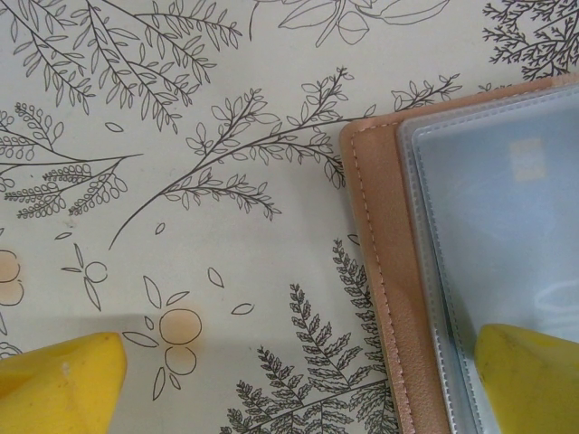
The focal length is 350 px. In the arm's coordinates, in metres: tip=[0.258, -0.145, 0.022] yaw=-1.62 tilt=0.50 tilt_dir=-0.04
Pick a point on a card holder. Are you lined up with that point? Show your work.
Card holder: pixel (381, 185)
Where the gripper would land: (299, 336)
Offset right in the image ≈ 0.024 m
Offset up in the image ≈ 0.043 m
Image right, in the arm's axes = (cos(yaw), sin(yaw)) = (cos(-1.62), sin(-1.62)) = (-0.049, -0.999)
Image up, in the arm's axes = (-sin(yaw), cos(yaw)) = (0.999, -0.049)
Move = offset right * image right + offset up * image up = 0.024 * (-0.049, -0.999) + 0.043 * (0.999, -0.049) = (0.042, -0.026) m
New position = tip + move = (0.258, -0.145) + (0.042, -0.026) = (0.300, -0.171) m
Distance to move = sqrt(0.042^2 + (-0.026)^2) = 0.049 m
Lined up (within 0.02 m)? 0.049 >= 0.02, so no
